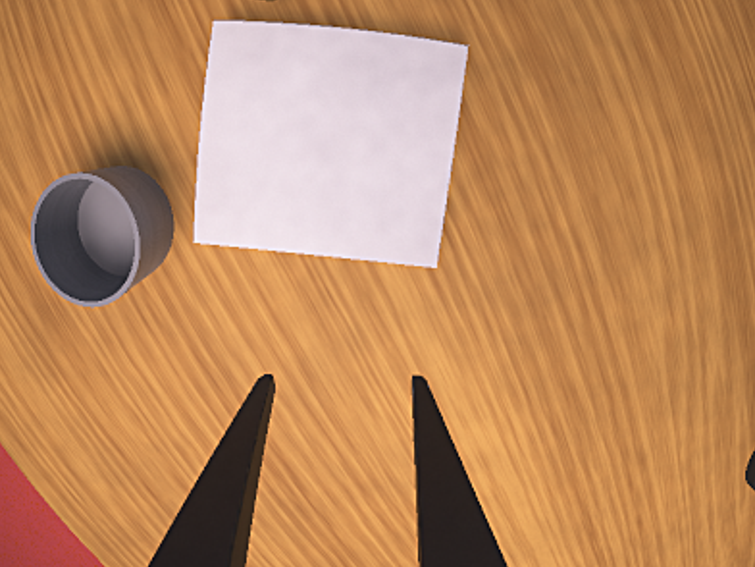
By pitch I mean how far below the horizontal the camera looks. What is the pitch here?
Around 73 degrees.
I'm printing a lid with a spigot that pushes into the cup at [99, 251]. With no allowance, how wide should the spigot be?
Around 7.0 cm.
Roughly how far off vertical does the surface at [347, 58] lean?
Around 90 degrees.
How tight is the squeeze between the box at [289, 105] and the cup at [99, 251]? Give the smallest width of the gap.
Around 2.1 cm.
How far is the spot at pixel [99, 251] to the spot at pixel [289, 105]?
Around 16.2 cm.
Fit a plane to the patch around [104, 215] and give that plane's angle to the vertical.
Around 90 degrees.
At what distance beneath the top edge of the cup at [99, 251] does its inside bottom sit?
Around 5.0 cm.
